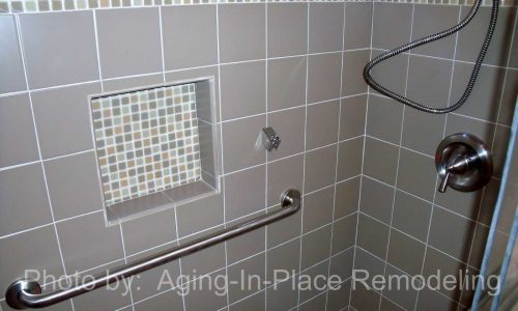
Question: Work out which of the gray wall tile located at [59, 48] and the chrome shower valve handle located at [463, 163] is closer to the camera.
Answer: The gray wall tile, by the look of it.

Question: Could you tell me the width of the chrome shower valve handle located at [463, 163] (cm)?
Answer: That'd be about 15.4 cm.

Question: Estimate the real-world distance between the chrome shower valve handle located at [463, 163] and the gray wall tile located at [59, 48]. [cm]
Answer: roughly 102.7 cm

